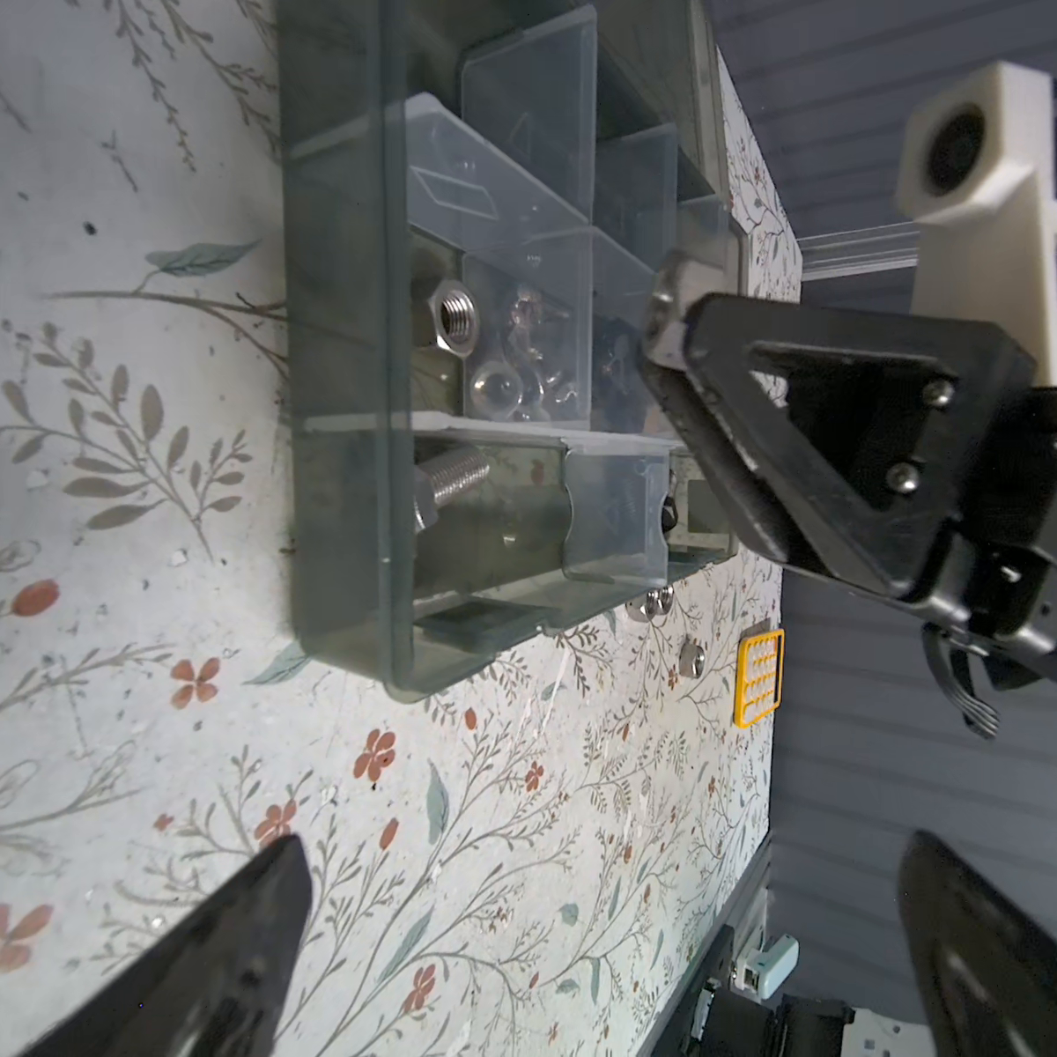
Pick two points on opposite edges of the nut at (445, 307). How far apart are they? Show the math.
Real span ≈ 2.5 cm
Endpoints: (445, 278), (445, 351)
Span in the image = 351 - 278 = 73 px
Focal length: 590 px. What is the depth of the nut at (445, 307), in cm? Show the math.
Distance = focal length × real span / span in the image = 590 × 2.5 / 73 = 20.2 cm
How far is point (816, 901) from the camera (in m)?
0.78
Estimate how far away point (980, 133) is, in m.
0.16
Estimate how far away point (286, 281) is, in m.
0.16
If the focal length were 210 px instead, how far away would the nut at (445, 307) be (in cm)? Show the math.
Distance = focal length × real span / span in the image = 210 × 2.5 / 73 = 7.2 cm
